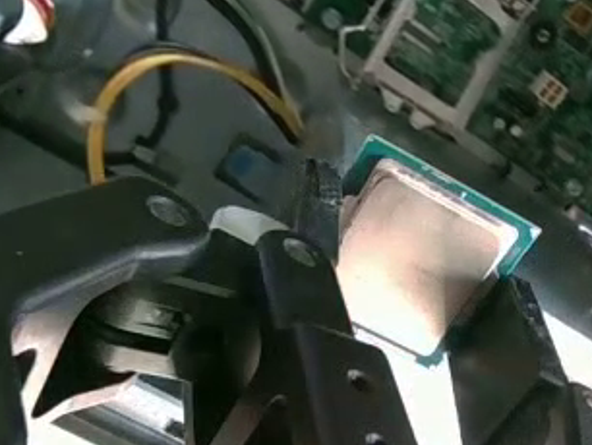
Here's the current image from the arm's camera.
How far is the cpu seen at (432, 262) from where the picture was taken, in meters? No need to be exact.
0.15m, roughly.
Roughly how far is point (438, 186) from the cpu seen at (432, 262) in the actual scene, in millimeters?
15mm or so.
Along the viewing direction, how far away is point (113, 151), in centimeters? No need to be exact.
Depth: 36cm.
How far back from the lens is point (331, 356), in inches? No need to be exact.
Roughly 4in.
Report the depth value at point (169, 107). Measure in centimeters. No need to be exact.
Close to 35cm.
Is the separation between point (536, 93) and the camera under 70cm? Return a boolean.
true
